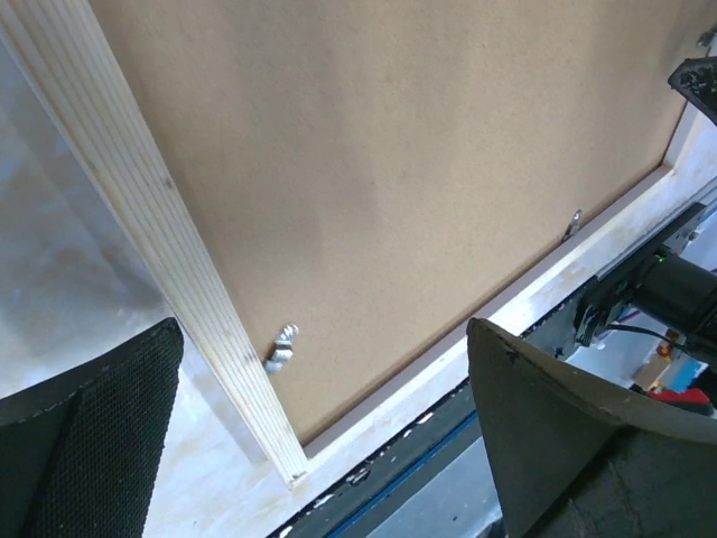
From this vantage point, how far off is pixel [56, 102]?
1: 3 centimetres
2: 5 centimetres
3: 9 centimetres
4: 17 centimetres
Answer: 3
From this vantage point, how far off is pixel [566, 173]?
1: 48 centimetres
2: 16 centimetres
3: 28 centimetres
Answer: 3
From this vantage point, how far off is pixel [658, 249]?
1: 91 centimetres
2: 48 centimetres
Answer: 2
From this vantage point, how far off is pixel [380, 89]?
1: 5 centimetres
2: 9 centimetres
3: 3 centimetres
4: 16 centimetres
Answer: 4
